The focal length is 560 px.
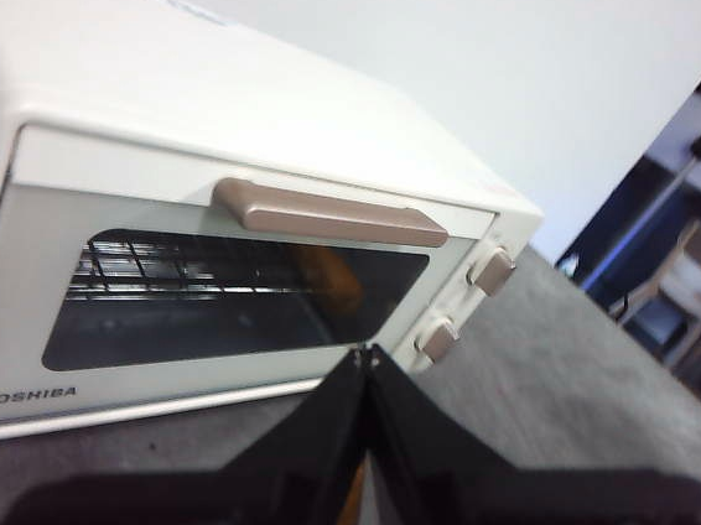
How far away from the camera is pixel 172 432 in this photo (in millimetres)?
365

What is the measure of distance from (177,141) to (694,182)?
5.400 feet

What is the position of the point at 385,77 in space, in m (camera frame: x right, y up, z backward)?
(0.056, 0.295, -0.887)

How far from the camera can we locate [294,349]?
375mm

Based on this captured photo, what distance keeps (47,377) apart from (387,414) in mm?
235

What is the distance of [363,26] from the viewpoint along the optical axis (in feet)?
2.645

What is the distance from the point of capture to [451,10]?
2.807ft

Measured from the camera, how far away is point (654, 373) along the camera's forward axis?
869 mm

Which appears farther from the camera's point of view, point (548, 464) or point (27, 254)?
point (548, 464)

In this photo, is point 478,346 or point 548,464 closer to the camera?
point 548,464

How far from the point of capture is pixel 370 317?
397 millimetres

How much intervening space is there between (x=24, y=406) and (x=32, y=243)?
0.104 meters

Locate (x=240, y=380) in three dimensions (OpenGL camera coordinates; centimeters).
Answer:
(-7.0, -7.6, -36.5)

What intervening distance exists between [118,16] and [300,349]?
0.728 feet

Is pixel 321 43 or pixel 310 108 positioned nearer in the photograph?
pixel 310 108

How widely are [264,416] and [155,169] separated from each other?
241mm

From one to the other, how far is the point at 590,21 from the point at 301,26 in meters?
0.573

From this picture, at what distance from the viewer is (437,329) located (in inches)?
17.72

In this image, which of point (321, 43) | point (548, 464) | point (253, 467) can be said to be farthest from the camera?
point (321, 43)

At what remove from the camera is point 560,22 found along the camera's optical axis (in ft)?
3.216

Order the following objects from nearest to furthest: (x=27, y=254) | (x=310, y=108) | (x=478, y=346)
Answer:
1. (x=27, y=254)
2. (x=310, y=108)
3. (x=478, y=346)

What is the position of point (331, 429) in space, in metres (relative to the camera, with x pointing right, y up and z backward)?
(-0.003, -0.027, -0.091)

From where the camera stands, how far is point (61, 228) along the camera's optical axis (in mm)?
222
